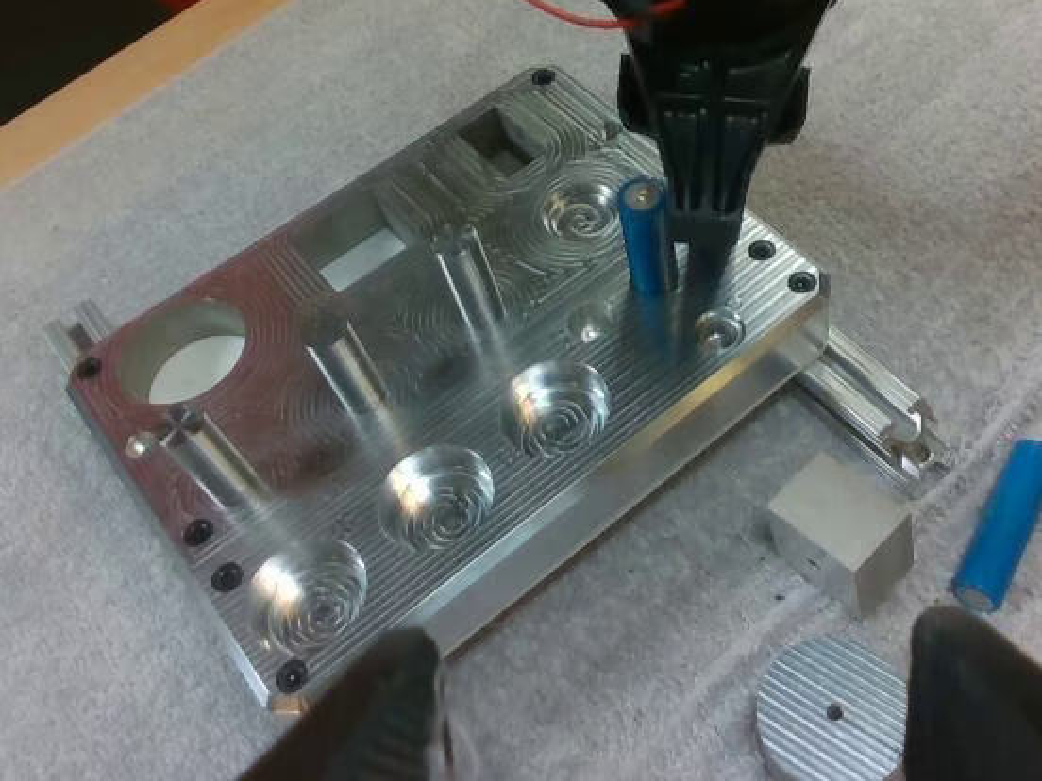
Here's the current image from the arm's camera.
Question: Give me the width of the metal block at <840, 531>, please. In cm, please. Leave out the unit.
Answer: 5.2

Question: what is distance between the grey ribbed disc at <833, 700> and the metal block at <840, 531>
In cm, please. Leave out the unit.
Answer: 5.5

